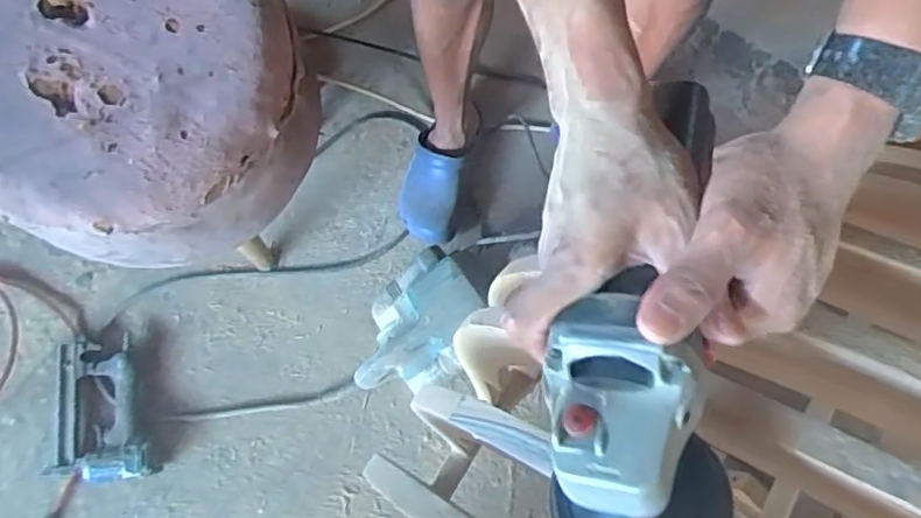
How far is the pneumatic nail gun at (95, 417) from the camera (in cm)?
103.9
